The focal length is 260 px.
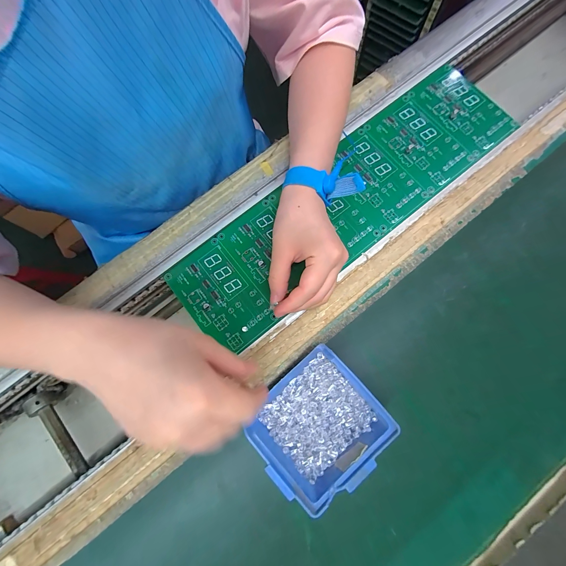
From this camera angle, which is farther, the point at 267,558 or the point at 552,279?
the point at 552,279

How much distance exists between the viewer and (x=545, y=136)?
1.061ft

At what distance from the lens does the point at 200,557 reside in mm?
243

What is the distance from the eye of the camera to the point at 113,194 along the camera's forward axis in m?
0.247

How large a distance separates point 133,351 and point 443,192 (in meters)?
0.357

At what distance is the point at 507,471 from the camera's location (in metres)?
0.251

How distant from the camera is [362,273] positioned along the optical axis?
0.290m

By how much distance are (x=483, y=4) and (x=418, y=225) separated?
0.338 m

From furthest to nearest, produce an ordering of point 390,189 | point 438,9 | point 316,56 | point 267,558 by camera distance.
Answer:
point 438,9 → point 390,189 → point 316,56 → point 267,558

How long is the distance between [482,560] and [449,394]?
142 millimetres

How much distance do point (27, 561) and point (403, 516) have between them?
1.161ft

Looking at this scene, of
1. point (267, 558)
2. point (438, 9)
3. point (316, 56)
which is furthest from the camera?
point (438, 9)

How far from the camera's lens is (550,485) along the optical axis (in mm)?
248

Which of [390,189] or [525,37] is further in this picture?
[525,37]

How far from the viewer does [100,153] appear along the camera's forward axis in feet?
0.686

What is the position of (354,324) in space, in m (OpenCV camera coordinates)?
(0.077, 0.045, 0.280)

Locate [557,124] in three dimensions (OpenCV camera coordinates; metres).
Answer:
(0.346, -0.199, 0.329)

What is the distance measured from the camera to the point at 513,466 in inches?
9.92

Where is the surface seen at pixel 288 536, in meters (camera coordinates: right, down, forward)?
(0.005, 0.239, 0.246)

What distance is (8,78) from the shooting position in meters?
0.140

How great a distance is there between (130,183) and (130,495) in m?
0.301

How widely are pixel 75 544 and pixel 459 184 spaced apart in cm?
55.0

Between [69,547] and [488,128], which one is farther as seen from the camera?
[488,128]
